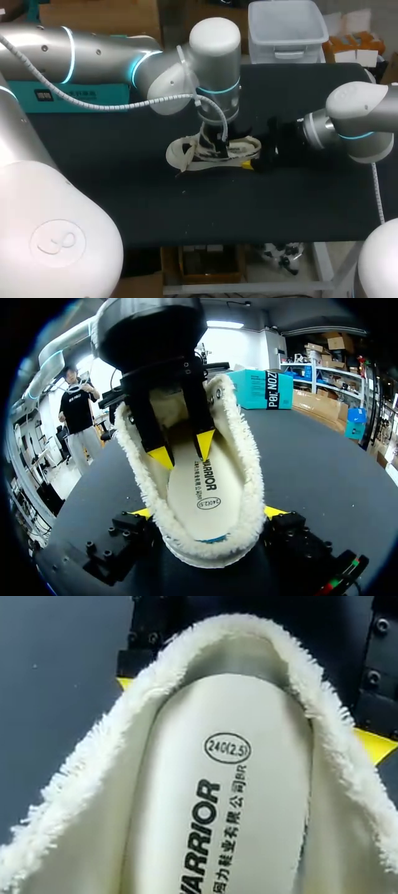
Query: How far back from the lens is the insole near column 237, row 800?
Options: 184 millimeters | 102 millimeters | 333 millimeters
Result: 102 millimeters
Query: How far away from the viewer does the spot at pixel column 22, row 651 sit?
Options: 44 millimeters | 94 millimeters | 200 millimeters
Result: 200 millimeters
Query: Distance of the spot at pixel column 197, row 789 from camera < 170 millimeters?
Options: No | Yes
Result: Yes
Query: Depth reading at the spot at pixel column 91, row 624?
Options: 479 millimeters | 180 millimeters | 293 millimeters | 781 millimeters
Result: 180 millimeters
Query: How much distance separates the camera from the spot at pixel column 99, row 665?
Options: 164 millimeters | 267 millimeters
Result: 164 millimeters
